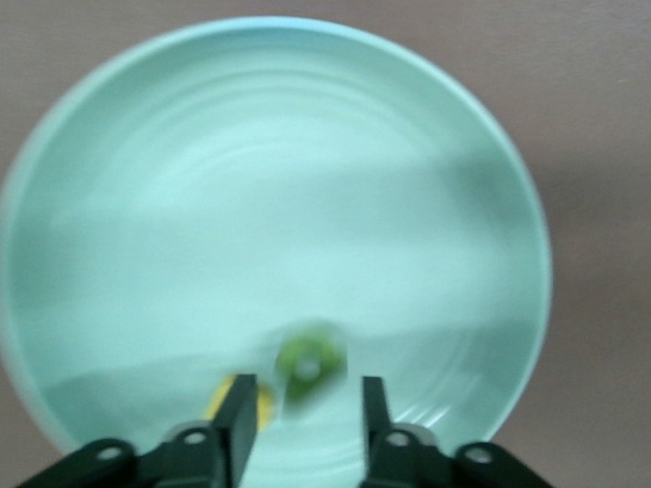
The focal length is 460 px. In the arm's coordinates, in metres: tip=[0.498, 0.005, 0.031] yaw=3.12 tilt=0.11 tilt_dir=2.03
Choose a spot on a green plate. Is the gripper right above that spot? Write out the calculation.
Green plate: pixel (252, 178)
Where the gripper would land: (311, 364)
Gap right in the image ≈ -0.021 m
Gap up in the image ≈ 0.078 m
Image right, in the arm's axes = (cos(yaw), sin(yaw)) = (cos(3.12), sin(3.12)) = (-1.000, 0.022)
Image up, in the arm's axes = (-sin(yaw), cos(yaw)) = (-0.022, -1.000)
Move = gap right × image right + gap up × image up = -0.021 × (-1.000, 0.022) + 0.078 × (-0.022, -1.000) = (0.019, -0.078) m
Target = tip + move = (0.498, 0.005) + (0.019, -0.078) = (0.517, -0.073) m
Length of the move = √(0.019² + (-0.078)²) = 0.080 m
Lined up (within 0.02 m)? 0.080 ≥ 0.02, so no
